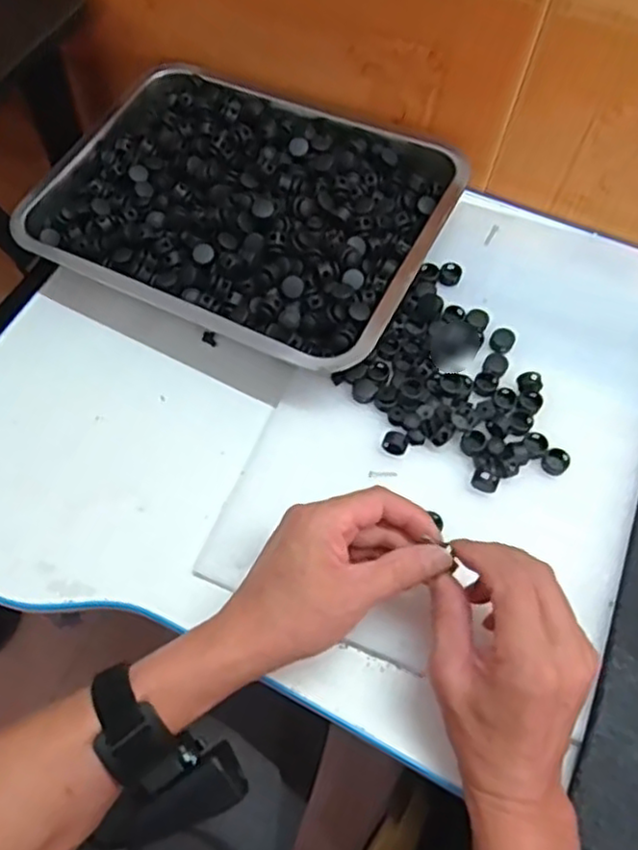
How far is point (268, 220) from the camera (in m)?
0.531
